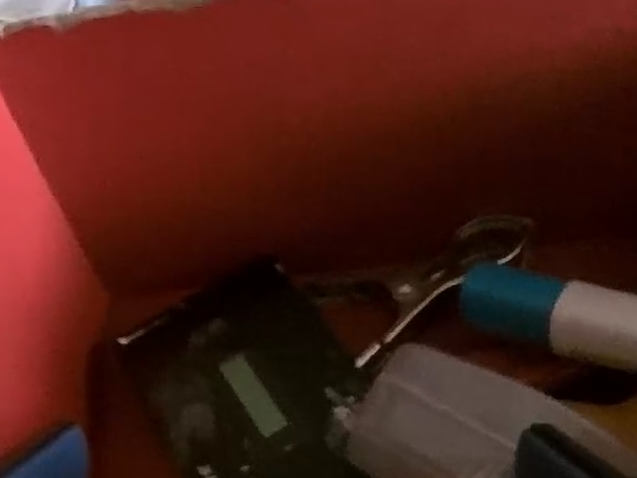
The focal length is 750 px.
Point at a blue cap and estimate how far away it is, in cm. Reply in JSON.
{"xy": [511, 302], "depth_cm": 21.2}
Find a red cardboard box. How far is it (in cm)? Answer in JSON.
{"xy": [290, 109], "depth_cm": 20.7}
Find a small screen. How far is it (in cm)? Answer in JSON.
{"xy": [250, 398], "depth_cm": 22.3}
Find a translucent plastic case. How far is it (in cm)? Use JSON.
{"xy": [449, 437], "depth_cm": 16.3}
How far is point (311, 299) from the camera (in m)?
0.253
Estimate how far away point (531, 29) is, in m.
0.190
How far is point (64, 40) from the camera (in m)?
0.180
